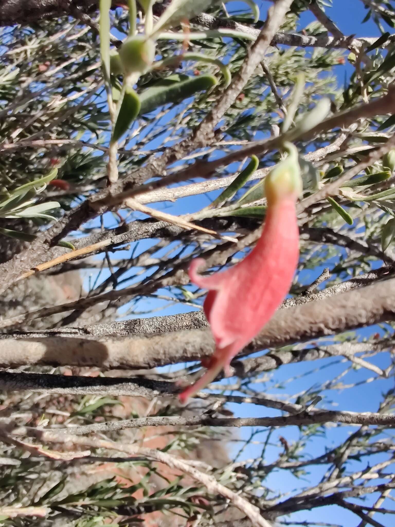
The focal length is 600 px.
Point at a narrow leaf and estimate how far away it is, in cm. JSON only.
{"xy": [174, 92], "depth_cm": 8.7}
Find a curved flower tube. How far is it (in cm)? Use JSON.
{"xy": [253, 274], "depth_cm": 7.0}
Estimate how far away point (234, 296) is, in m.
0.071
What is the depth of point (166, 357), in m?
0.082
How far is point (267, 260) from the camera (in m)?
0.069
